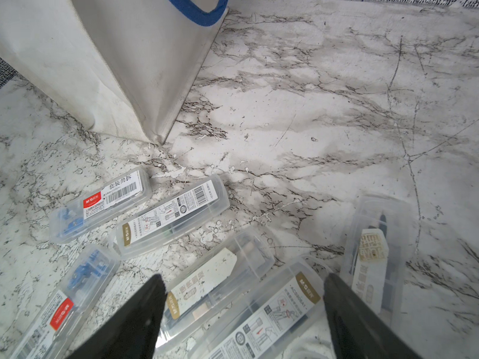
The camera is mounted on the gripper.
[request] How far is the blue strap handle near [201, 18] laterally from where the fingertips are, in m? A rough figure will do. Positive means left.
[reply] 0.06
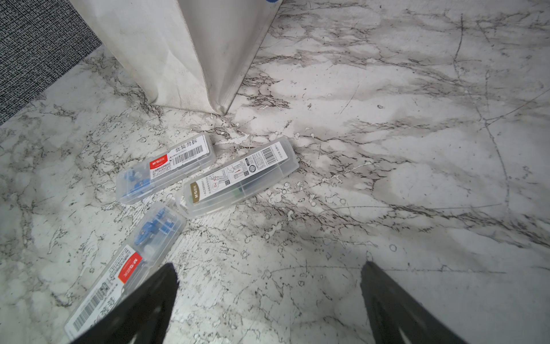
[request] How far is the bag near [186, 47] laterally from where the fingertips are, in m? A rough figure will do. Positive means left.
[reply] 0.10
